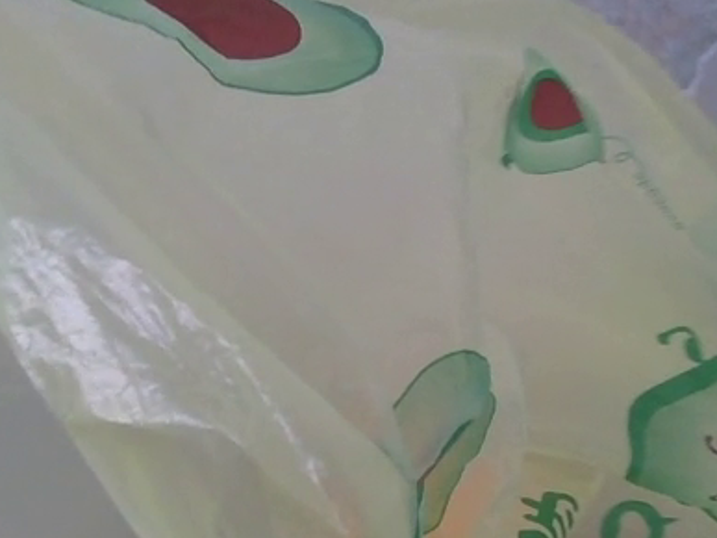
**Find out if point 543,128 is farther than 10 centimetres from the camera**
Yep.

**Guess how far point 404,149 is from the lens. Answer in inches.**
9.4 inches.

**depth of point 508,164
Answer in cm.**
24.4 centimetres.

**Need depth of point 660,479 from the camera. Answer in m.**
0.209 metres.

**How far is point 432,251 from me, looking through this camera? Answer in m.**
0.230 metres.

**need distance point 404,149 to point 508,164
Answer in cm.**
3.6 centimetres.

